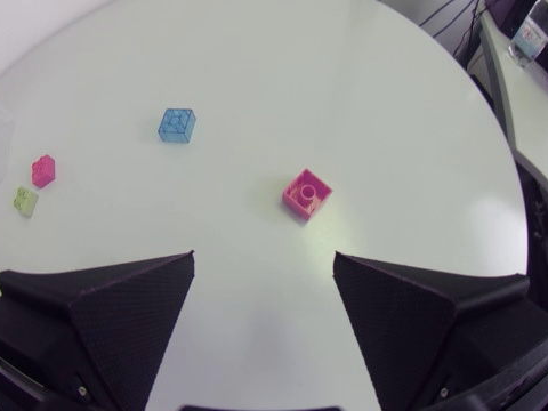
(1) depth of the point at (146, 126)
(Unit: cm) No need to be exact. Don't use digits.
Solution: twenty-seven centimetres
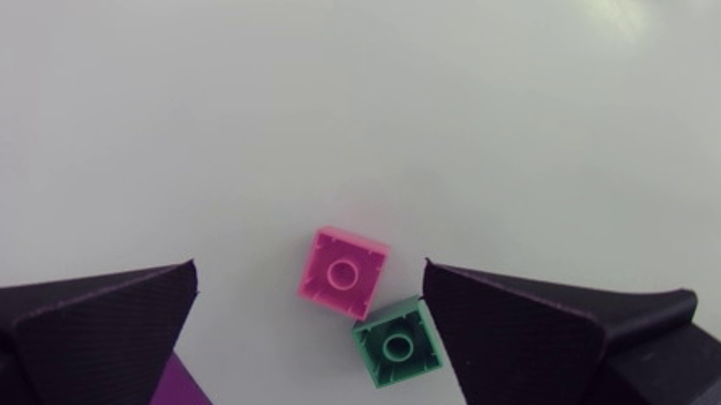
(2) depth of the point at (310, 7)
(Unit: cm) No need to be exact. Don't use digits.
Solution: seventeen centimetres
